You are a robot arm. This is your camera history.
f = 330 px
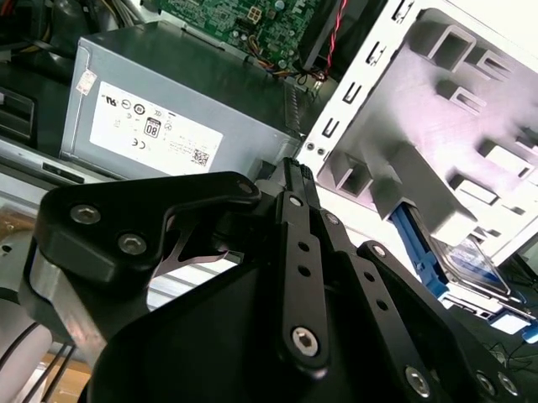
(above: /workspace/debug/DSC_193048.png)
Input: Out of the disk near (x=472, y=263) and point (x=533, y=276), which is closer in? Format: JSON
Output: {"value": "disk near (x=472, y=263)"}
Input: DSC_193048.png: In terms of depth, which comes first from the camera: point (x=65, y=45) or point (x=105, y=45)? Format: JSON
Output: {"value": "point (x=105, y=45)"}
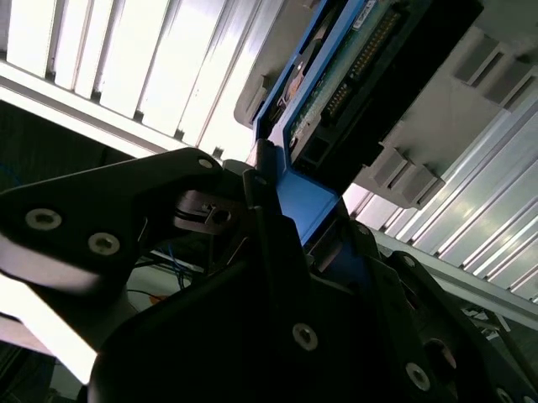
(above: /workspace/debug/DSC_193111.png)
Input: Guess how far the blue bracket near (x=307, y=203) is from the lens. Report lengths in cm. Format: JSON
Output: {"value_cm": 12.7}
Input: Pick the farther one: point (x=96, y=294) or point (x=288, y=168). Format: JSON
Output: {"value": "point (x=288, y=168)"}
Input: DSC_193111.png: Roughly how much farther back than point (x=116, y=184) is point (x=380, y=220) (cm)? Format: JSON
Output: {"value_cm": 27.7}
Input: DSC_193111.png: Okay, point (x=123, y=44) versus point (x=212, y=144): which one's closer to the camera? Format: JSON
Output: {"value": "point (x=123, y=44)"}
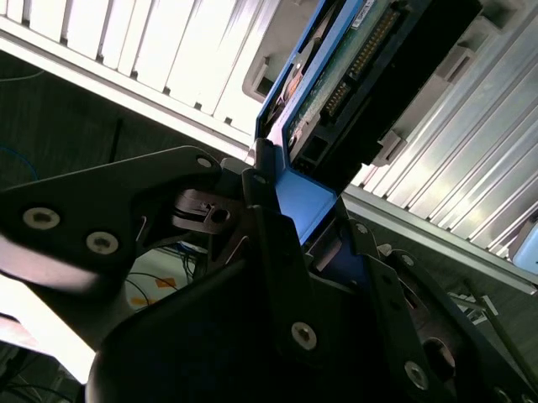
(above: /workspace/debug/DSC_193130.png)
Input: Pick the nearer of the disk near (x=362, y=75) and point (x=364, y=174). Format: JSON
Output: {"value": "disk near (x=362, y=75)"}
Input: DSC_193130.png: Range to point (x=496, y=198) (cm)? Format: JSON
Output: {"value_cm": 46.2}
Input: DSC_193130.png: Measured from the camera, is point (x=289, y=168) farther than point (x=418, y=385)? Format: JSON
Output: {"value": true}
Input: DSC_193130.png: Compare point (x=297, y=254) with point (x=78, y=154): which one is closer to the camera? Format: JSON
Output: {"value": "point (x=297, y=254)"}
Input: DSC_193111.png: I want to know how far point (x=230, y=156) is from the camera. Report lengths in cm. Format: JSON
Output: {"value_cm": 32.8}
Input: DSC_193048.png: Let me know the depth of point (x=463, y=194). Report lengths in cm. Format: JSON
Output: {"value_cm": 39.7}
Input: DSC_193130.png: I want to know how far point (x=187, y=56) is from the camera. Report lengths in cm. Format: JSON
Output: {"value_cm": 37.2}
